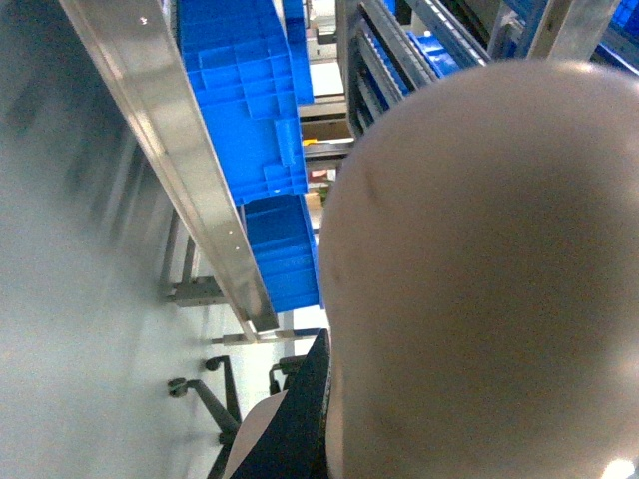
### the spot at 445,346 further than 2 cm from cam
Yes.

